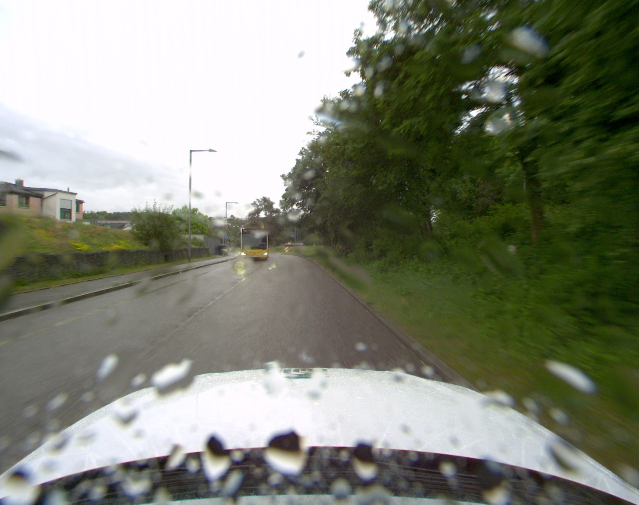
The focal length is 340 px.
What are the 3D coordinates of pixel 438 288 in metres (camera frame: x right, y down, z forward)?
(2.57, 0.77, 7.73)

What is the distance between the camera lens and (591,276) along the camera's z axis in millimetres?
5180

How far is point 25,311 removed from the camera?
23.4 ft

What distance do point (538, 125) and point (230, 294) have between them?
26.6 feet

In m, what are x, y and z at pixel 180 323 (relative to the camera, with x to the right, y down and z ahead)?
(-2.66, 1.32, 6.34)

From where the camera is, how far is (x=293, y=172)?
115ft

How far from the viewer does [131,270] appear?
15.5 metres

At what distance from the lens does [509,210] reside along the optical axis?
38.9ft

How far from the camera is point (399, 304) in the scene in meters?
7.46

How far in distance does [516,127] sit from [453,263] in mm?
7051

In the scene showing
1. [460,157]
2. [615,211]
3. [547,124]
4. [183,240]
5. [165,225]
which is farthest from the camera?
[183,240]

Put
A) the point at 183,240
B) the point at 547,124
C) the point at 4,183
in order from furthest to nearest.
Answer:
the point at 4,183 > the point at 183,240 > the point at 547,124

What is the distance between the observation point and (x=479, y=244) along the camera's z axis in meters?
12.7

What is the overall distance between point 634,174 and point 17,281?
13580 millimetres

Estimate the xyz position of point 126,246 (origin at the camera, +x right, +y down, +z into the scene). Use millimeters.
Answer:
(-10534, -334, 17757)

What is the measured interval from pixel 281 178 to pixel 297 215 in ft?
17.6

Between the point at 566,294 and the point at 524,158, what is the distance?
6.94ft

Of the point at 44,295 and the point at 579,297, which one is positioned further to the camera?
the point at 44,295

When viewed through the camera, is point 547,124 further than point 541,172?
Yes

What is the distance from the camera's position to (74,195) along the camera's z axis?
34.6 m

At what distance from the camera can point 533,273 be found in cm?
737

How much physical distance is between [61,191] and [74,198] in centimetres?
217

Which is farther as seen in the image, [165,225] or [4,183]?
[4,183]
